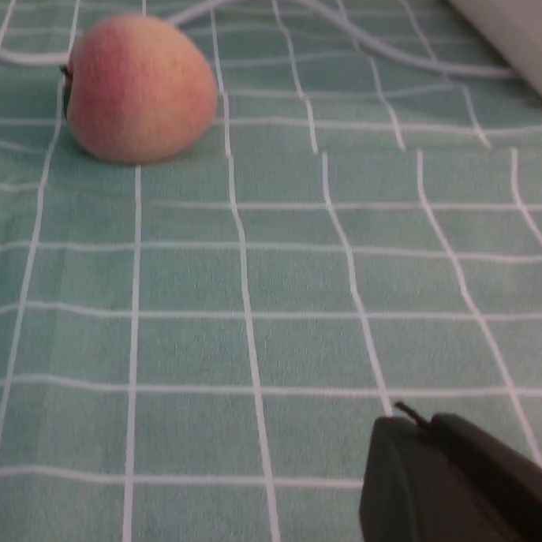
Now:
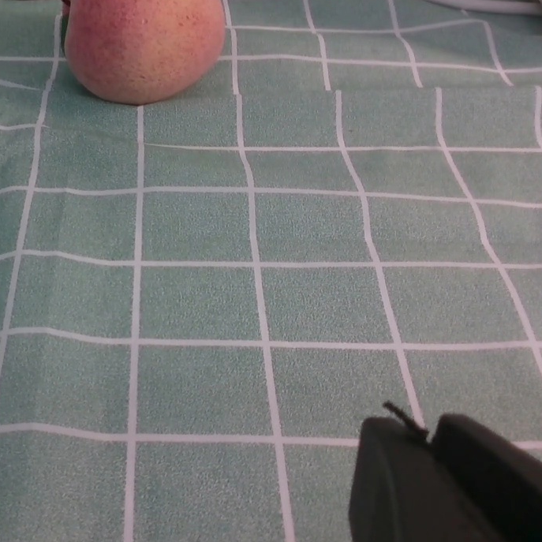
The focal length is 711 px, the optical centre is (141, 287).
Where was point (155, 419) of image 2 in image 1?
[152, 461]
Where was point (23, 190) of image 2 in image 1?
[26, 246]
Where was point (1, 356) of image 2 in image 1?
[5, 403]
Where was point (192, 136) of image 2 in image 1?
[187, 195]
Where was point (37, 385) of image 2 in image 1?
[39, 429]
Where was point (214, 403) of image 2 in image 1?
[208, 447]
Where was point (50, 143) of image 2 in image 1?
[52, 202]
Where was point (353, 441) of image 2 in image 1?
[341, 483]
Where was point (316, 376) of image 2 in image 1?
[305, 421]
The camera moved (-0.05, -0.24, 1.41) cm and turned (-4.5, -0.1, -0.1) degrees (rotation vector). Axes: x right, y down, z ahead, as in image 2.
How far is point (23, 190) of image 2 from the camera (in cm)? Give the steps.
Same point in image 1: (26, 246)
Lens distortion: small
Without the rotation = (26, 246) rotated by (4.5, 0.1, 0.1) degrees = (27, 189)
Parallax in x = 27 - 23 = 4 px, too small to triangulate
Estimated depth ≈ 29.2 cm
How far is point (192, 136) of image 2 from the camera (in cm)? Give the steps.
Same point in image 1: (187, 195)
Lens distortion: small
Without the rotation = (187, 195) rotated by (4.5, 0.1, 0.1) degrees = (189, 138)
Parallax in x = 189 - 192 = -3 px, too small to triangulate
Estimated depth ≈ 32.6 cm
